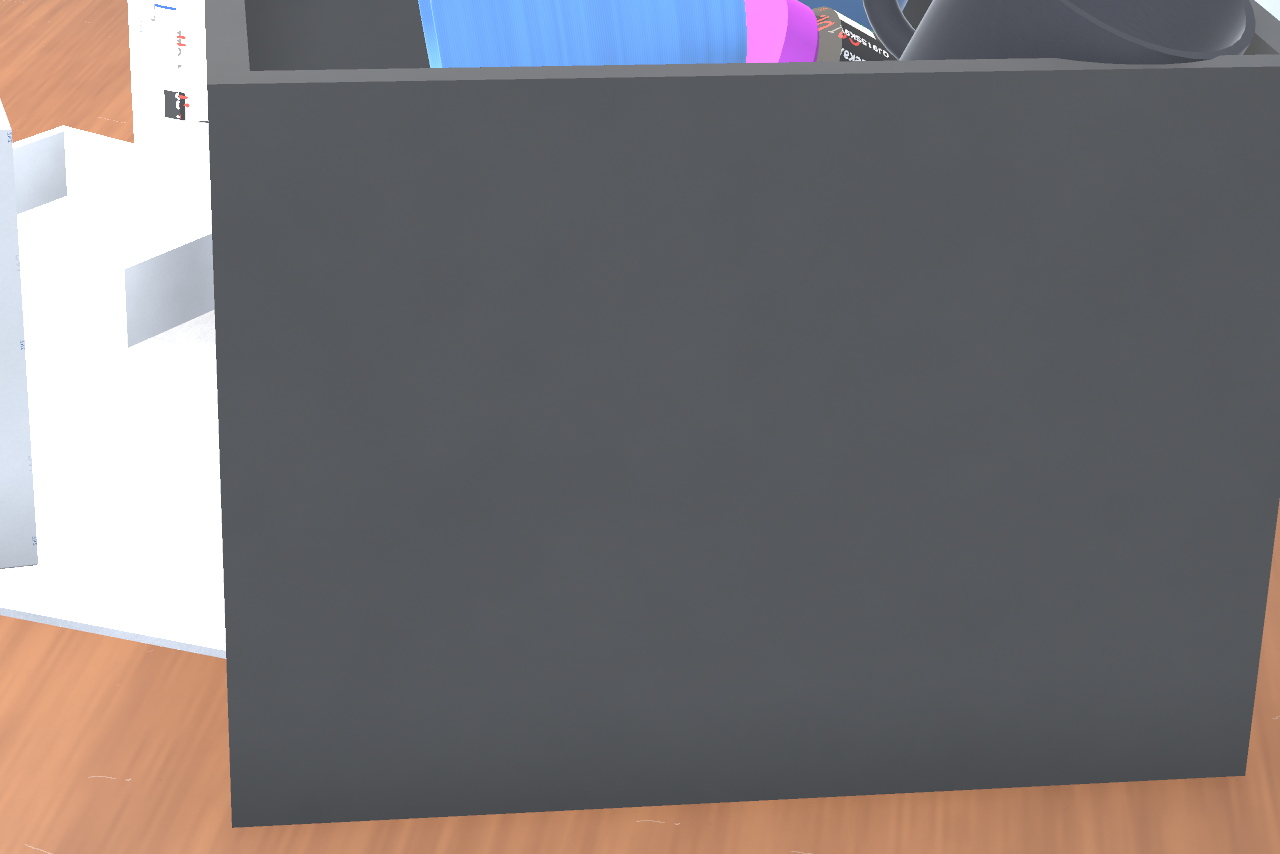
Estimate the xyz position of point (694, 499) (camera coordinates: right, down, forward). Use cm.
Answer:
(1.5, 2.0, 82.6)

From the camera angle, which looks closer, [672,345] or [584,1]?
[672,345]

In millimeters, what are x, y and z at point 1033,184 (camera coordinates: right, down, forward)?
(106, -65, 802)

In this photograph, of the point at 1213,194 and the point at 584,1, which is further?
the point at 584,1

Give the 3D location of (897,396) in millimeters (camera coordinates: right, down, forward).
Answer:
(71, -8, 822)

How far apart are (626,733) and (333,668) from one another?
0.285 ft

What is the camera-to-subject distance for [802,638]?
84.8 centimetres

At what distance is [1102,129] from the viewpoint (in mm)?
798

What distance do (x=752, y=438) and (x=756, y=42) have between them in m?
0.151

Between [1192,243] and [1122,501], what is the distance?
79 millimetres

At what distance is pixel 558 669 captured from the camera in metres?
0.841

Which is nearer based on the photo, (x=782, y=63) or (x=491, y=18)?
(x=782, y=63)

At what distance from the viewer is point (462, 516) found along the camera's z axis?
0.818 m

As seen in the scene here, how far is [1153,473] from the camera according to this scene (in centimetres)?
84.3

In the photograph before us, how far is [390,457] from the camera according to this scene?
2.649 ft

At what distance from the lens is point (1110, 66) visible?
2.605 feet

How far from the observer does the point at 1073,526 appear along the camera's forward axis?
2.776ft

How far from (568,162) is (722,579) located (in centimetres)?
13.2

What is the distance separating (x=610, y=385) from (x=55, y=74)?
0.777 m

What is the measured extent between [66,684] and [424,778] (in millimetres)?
142

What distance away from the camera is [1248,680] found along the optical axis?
34.46 inches
